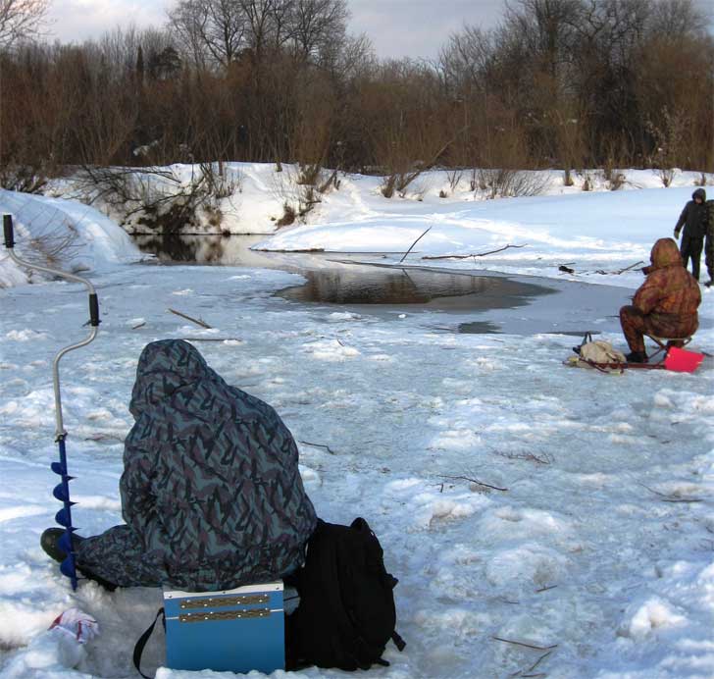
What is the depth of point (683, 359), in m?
7.27
